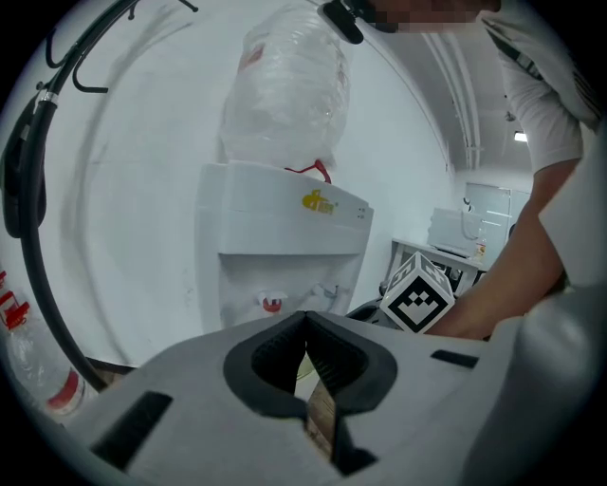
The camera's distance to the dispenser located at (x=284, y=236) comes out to 184 mm.
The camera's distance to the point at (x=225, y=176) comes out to 136 mm.
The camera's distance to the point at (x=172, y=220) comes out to 303 mm.
